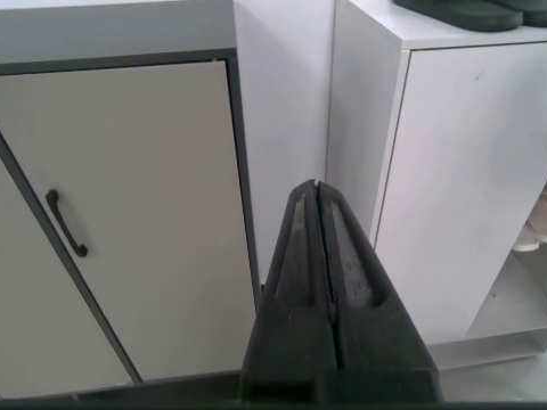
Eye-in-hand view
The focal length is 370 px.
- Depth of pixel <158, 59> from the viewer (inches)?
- Maybe 14.4 inches.
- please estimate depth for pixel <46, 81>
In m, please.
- It's roughly 0.365 meters from the lens.
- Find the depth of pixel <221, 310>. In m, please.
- I'd say 0.620 meters.
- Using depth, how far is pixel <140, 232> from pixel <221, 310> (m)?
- Best guess: 0.208 meters.
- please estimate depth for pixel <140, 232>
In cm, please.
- Depth: 49.5 centimeters.
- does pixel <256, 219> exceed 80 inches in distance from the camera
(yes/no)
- No
